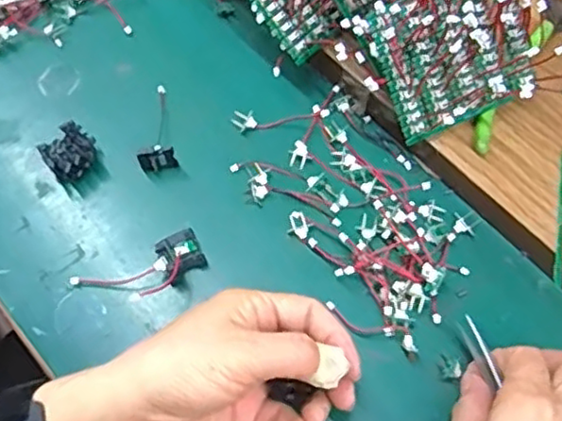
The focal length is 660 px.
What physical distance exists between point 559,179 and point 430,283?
0.329 ft

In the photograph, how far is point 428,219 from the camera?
407 millimetres

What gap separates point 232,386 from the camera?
11.56 inches

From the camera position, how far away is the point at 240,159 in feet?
1.41

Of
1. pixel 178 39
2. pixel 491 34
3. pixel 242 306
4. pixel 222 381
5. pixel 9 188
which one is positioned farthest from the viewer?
pixel 178 39

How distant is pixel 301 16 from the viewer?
42.2 cm

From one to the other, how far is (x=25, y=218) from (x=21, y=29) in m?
0.15

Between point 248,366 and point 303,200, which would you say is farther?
point 303,200

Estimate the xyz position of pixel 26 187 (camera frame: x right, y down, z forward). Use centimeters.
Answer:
(-16.5, -1.5, 42.5)

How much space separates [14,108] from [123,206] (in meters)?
0.11

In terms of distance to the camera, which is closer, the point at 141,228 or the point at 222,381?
the point at 222,381

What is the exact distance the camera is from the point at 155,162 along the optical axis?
1.368ft

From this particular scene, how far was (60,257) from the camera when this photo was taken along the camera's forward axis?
0.40 meters

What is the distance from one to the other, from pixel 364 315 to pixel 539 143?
150mm

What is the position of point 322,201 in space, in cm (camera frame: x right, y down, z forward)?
(2.6, -0.6, 41.6)

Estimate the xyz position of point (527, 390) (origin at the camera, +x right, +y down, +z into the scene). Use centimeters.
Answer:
(11.3, 8.3, 30.6)

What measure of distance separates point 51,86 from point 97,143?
6.0 centimetres

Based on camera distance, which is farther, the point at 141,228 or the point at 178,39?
the point at 178,39

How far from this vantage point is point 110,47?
47.4 cm

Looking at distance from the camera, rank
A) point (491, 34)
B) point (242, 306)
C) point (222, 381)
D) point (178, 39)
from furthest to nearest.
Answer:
point (178, 39)
point (491, 34)
point (242, 306)
point (222, 381)

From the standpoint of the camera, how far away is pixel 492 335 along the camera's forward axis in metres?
0.38

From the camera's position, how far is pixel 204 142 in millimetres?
437

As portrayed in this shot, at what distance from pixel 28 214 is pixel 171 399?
7.42 inches
